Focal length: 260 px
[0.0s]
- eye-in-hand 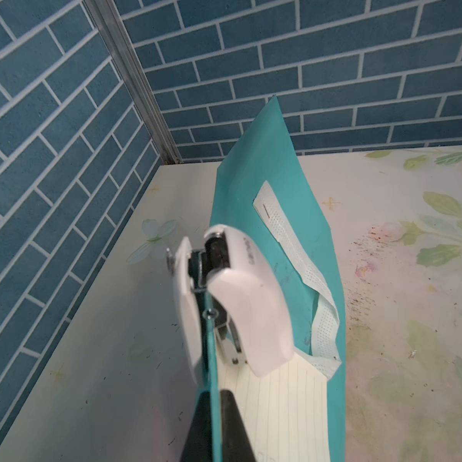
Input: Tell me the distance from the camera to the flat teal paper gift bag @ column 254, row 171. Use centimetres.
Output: 18.0 cm
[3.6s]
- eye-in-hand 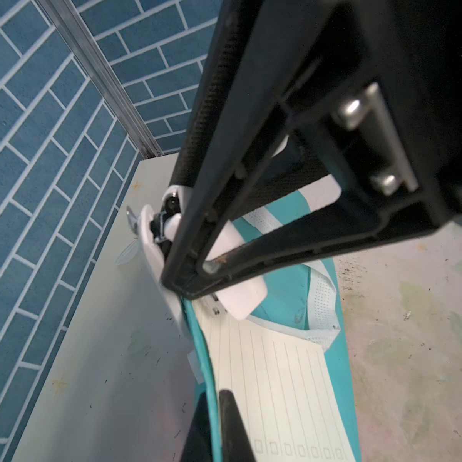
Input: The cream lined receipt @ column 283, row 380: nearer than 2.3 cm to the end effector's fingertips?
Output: no
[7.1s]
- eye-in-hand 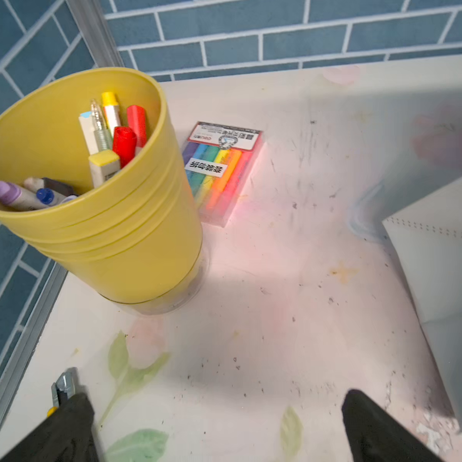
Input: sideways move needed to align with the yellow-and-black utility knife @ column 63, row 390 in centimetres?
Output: 13.8 cm to the left
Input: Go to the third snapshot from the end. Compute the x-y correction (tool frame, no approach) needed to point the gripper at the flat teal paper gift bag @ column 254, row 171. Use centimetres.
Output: 2.7 cm to the right; 5.1 cm up
